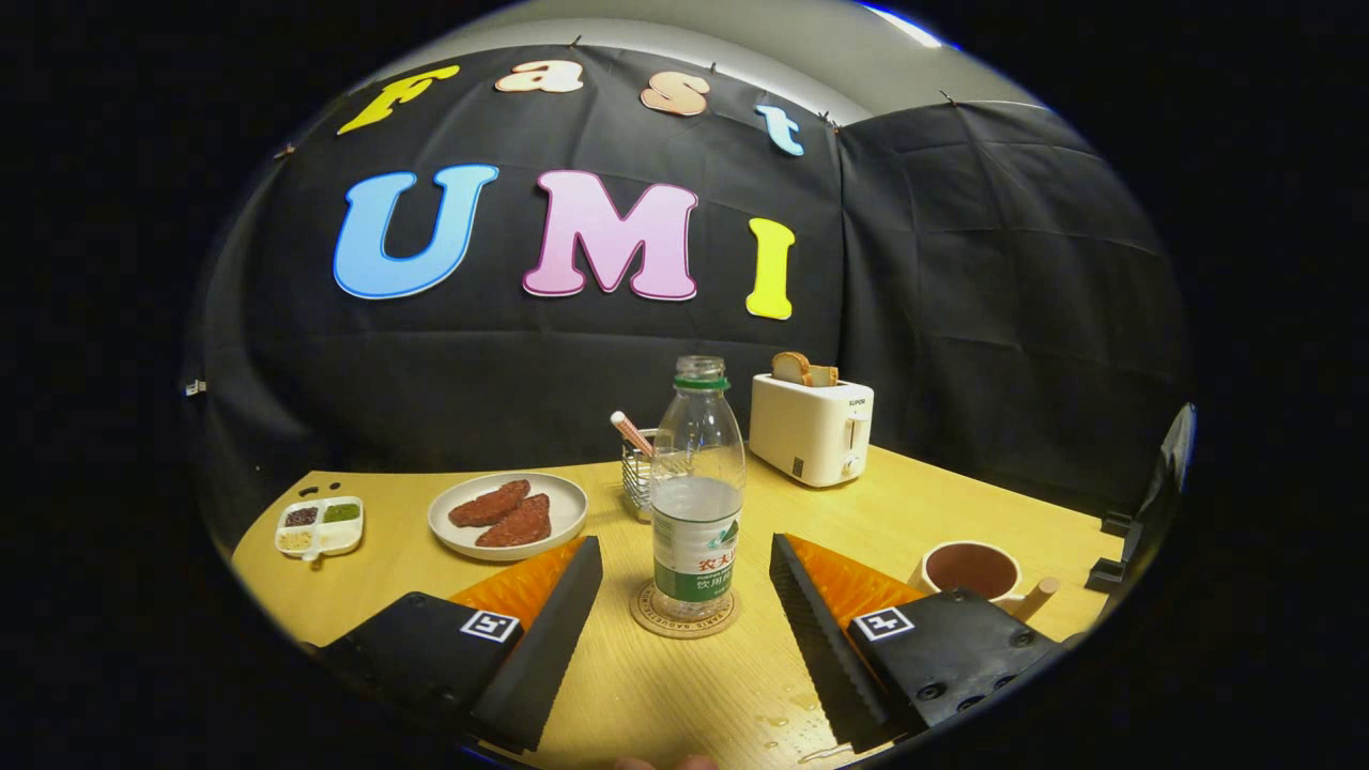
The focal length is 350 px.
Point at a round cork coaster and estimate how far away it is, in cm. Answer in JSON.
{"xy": [677, 629], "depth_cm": 20.9}
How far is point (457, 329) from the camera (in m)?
0.462
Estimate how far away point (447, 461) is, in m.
0.483
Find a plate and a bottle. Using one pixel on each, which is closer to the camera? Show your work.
Plate: at (568, 498), depth ≈ 42.5 cm
Bottle: at (701, 452), depth ≈ 19.2 cm
Comparison: 19.2 < 42.5
Answer: bottle
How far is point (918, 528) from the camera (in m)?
0.346
